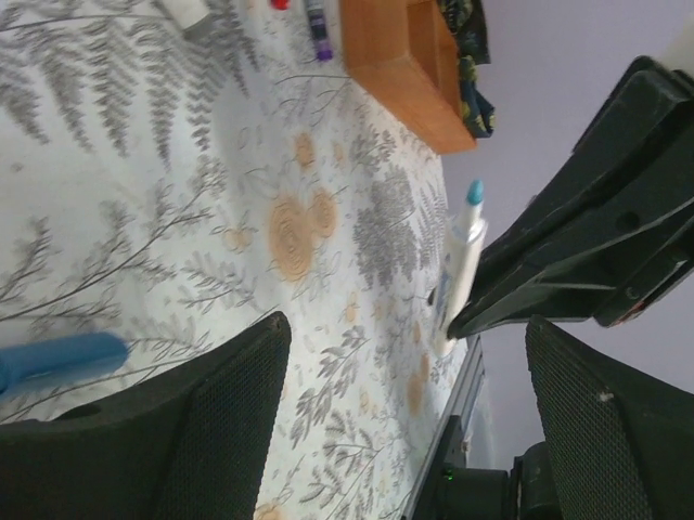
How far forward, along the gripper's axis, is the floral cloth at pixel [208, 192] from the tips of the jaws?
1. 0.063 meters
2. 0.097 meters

1.

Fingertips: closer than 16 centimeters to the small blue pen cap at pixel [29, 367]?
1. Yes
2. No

1.

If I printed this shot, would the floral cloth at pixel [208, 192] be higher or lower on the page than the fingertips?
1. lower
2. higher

2.

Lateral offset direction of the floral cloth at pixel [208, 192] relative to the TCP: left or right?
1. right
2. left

2.

